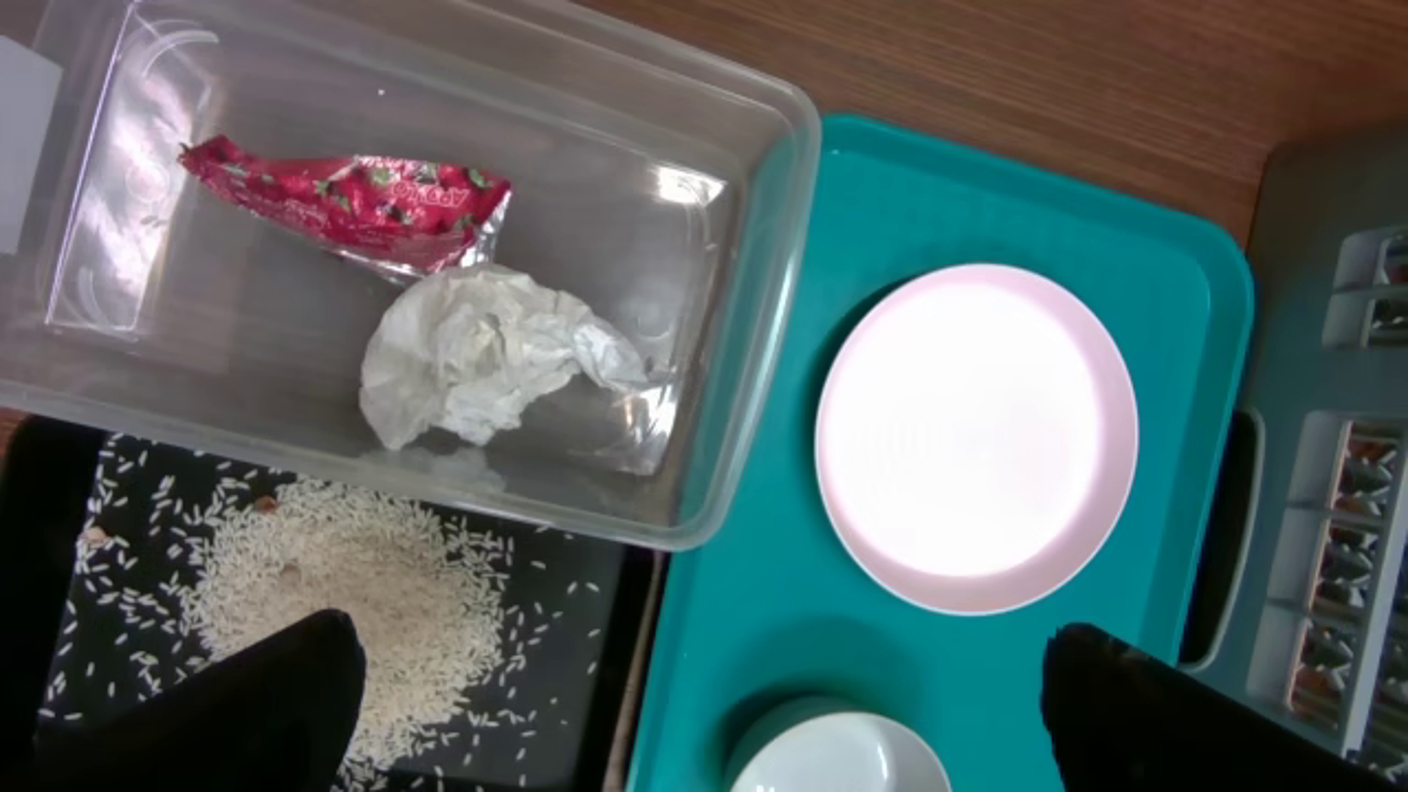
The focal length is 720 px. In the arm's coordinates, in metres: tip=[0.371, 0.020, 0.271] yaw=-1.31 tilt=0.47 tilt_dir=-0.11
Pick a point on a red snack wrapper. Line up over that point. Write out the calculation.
Red snack wrapper: pixel (403, 212)
Spot straight below the gripper: (607, 454)
Gap right in the image ≈ -0.095 m
Gap up in the image ≈ 0.114 m
Image right, in the arm's axes = (cos(yaw), sin(yaw)) = (cos(-1.31), sin(-1.31)) = (0.258, -0.966)
Image up, in the arm's axes = (-sin(yaw), cos(yaw)) = (0.966, 0.258)
Move = gap right × image right + gap up × image up = -0.095 × (0.258, -0.966) + 0.114 × (0.966, 0.258) = (0.086, 0.121) m
Goal = tip + move = (0.371, 0.020) + (0.086, 0.121) = (0.457, 0.141) m
Length of the move = √(0.086² + 0.121²) = 0.148 m
Lined up to begin with (within 0.02 m)? 0.148 ≥ 0.02, so no
